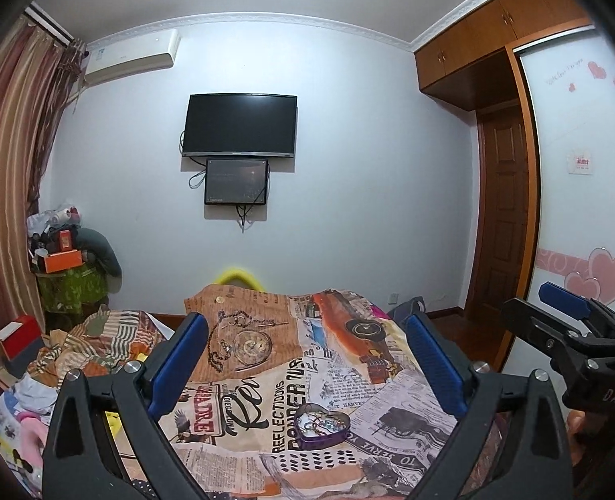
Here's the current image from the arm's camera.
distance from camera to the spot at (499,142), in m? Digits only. 1.494
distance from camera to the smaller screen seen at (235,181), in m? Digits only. 1.434
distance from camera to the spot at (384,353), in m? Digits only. 0.752
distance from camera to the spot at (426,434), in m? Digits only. 0.300
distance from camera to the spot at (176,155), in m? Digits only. 1.382
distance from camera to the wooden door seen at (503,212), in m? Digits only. 1.563
